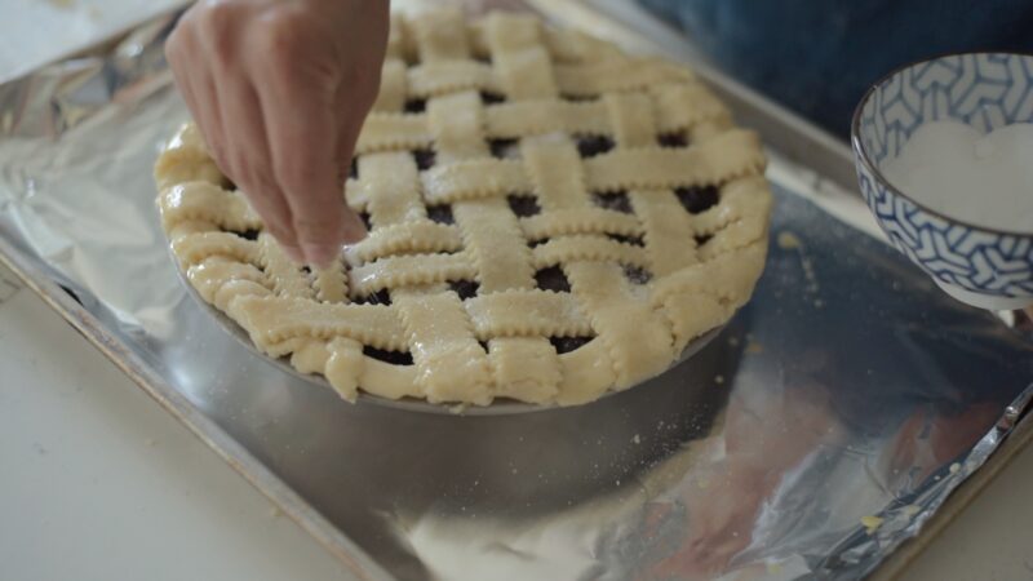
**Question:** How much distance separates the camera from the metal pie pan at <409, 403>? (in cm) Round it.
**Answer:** 58

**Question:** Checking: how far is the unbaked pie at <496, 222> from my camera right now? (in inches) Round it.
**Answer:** 25

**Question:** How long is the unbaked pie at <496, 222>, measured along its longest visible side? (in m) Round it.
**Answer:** 0.24

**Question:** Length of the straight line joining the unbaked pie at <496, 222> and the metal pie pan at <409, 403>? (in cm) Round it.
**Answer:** 10

